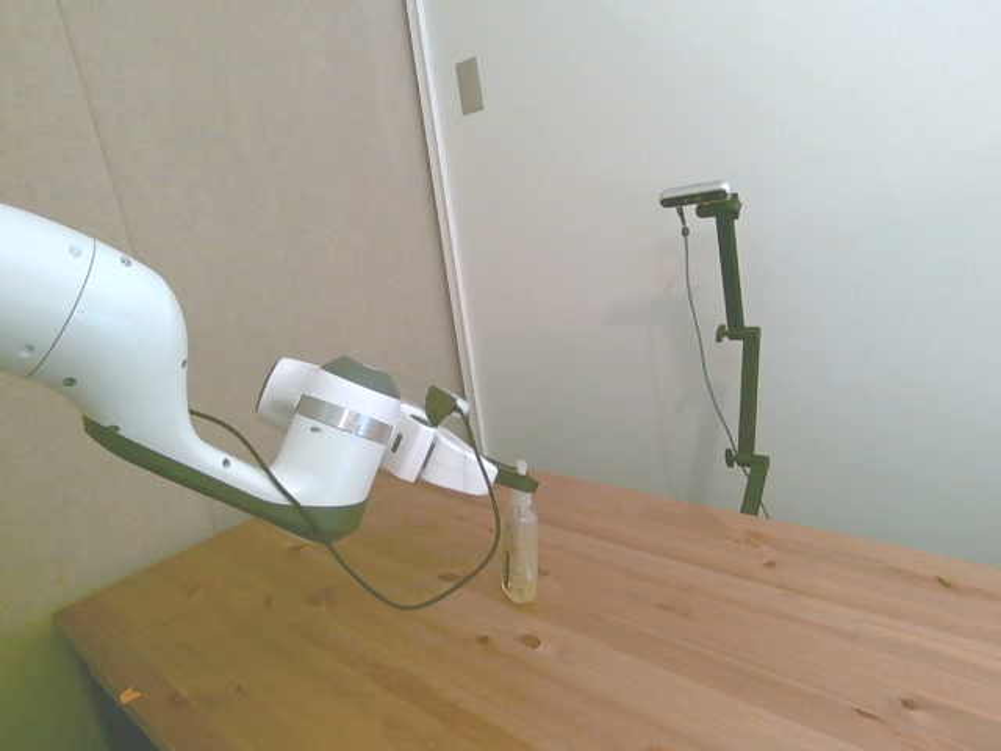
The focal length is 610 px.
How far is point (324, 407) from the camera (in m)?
0.578
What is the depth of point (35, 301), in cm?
39.0
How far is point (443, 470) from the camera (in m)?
0.658
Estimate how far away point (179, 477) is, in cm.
49.1
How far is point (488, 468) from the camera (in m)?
0.670
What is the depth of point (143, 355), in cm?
44.3
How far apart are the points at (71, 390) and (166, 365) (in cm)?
6.3
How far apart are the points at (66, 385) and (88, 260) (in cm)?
9.1
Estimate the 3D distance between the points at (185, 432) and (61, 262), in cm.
15.0
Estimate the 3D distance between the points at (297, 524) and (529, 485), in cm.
32.0
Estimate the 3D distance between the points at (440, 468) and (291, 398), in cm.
17.0
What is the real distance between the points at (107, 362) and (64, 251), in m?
0.078
